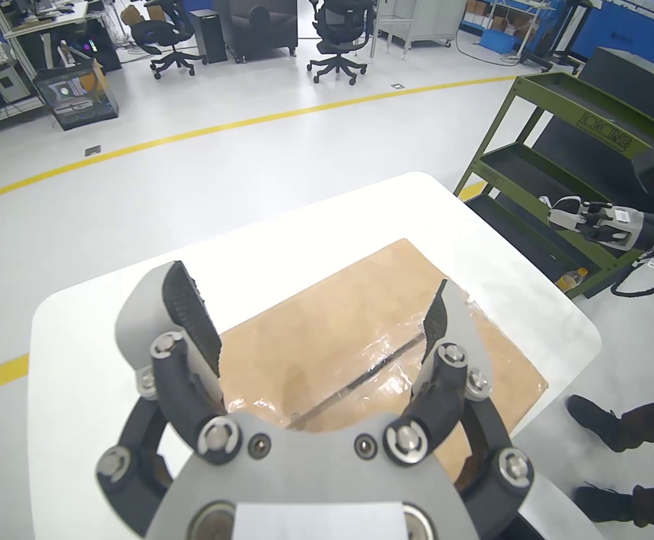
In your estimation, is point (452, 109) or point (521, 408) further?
point (452, 109)

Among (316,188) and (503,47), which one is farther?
(503,47)

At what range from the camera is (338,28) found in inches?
89.33

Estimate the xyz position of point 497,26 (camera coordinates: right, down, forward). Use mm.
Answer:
(2647, -3766, 3599)

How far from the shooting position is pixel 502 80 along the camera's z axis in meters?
3.032

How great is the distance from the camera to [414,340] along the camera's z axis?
28.7cm

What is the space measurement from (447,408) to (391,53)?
4.506 meters

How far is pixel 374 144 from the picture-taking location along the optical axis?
1963 mm

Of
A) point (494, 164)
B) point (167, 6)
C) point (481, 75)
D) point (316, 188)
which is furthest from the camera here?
point (481, 75)

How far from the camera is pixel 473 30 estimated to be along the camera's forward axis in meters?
4.060

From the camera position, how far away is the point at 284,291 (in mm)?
491

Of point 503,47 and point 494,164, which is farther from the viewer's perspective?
point 503,47

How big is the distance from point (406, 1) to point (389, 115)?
6.612 ft

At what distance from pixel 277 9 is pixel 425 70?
1.867 metres

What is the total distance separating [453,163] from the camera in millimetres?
1900

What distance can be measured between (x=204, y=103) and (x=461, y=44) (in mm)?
4150

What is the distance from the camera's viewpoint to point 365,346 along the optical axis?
0.277 m

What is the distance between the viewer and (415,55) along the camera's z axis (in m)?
3.326

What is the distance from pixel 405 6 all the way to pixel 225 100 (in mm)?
2628

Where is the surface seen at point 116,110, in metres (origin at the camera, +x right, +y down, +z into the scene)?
(-1.872, -1.422, 2.013)

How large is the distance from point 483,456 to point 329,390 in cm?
19.4

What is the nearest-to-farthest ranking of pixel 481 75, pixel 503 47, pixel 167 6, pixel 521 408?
1. pixel 521 408
2. pixel 167 6
3. pixel 481 75
4. pixel 503 47

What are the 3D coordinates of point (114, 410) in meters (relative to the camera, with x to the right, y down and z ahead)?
(-0.323, 0.214, 0.344)
